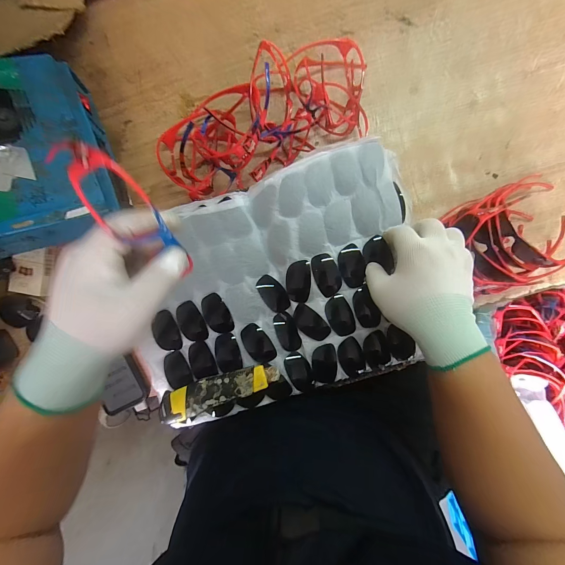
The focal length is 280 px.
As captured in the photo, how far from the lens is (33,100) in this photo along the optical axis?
0.40 m

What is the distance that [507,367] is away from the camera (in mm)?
572

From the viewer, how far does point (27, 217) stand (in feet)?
1.26

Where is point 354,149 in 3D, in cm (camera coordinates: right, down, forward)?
(9.0, -16.5, 35.4)

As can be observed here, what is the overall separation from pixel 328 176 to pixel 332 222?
5.7 cm

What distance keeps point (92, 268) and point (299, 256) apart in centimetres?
22.8

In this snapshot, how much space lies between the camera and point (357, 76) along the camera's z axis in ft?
1.50

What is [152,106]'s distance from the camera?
1.603ft

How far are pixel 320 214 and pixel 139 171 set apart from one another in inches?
13.29

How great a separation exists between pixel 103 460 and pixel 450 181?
3.283 ft

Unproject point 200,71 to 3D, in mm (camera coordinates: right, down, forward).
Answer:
(-138, -357, 486)

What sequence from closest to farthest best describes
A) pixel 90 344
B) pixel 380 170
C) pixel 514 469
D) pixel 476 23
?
pixel 90 344 < pixel 514 469 < pixel 380 170 < pixel 476 23

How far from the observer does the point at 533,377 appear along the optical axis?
59.4 centimetres

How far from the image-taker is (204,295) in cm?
38.2

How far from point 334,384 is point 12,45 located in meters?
0.72

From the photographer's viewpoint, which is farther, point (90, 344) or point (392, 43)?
point (392, 43)

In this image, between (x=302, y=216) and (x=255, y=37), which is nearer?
(x=302, y=216)

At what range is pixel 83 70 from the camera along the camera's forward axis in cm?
48.9

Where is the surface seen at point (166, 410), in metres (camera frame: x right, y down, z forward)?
(-0.146, 0.161, 0.358)

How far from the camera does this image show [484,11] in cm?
45.6

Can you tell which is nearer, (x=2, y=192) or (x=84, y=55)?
(x=2, y=192)

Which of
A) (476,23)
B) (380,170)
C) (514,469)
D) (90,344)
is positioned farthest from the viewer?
(476,23)

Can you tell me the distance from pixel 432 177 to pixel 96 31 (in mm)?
626
